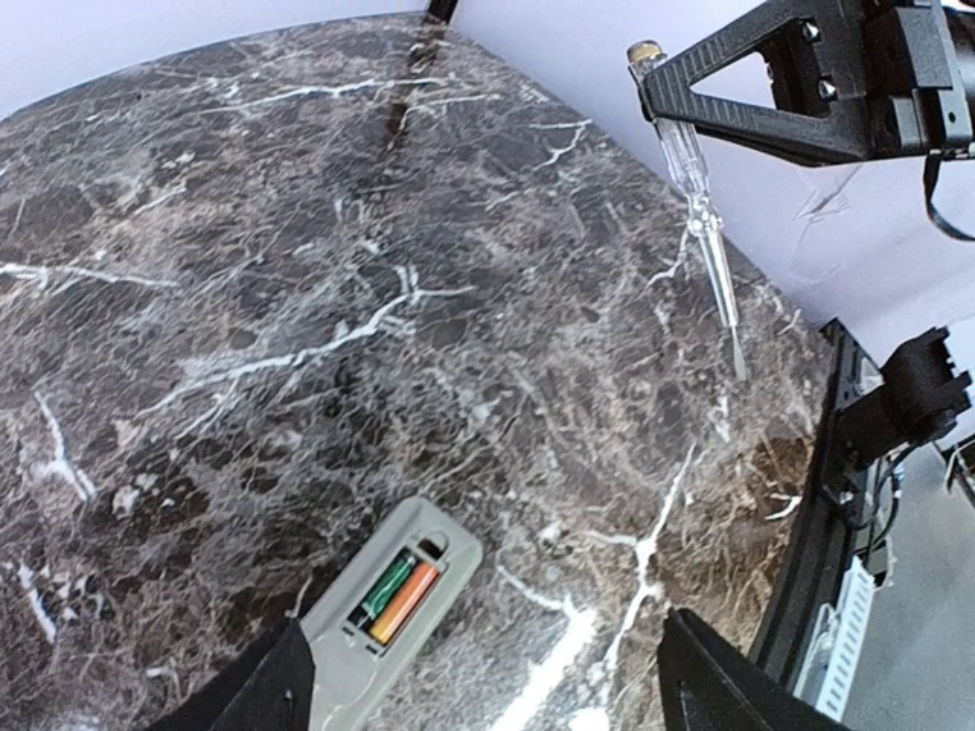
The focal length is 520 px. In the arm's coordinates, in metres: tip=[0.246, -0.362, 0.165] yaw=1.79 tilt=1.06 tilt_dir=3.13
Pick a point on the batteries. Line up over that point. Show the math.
Batteries: pixel (393, 596)
Going straight down, the gripper lands at: (370, 660)
Error right in the picture: about 0.009 m
Error up in the picture: about 0.031 m
Picture right, in the arm's axes = (cos(yaw), sin(yaw)) = (cos(1.79), sin(1.79)) = (-0.217, 0.976)
Picture up, in the arm's axes = (-sin(yaw), cos(yaw)) = (-0.976, -0.217)
Move = error right * picture right + error up * picture up = 0.009 * (-0.217, 0.976) + 0.031 * (-0.976, -0.217) = (-0.032, 0.002) m
Goal = tip + move = (0.246, -0.362) + (-0.032, 0.002) = (0.214, -0.360) m
Length of the move = sqrt((-0.032)^2 + 0.002^2) = 0.032 m
Already lined up (within 0.02 m)? 0.032 >= 0.02, so no
